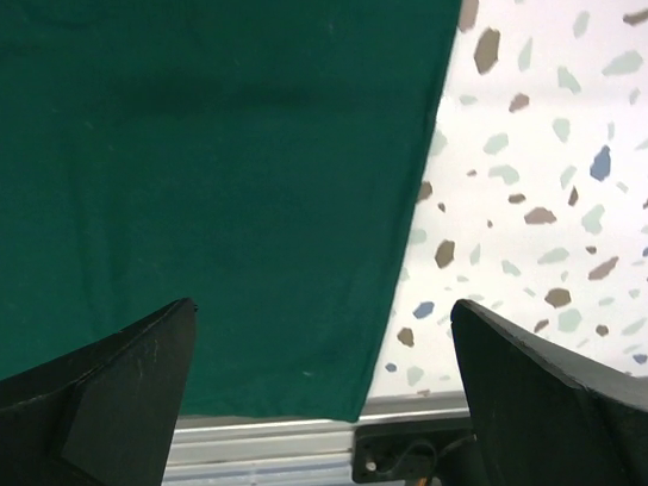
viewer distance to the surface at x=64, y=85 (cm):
21
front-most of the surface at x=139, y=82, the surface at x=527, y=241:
surface at x=139, y=82
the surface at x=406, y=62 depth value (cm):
22
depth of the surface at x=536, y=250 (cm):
30
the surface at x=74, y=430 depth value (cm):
8
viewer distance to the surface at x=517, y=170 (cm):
27
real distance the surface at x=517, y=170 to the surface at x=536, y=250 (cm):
6
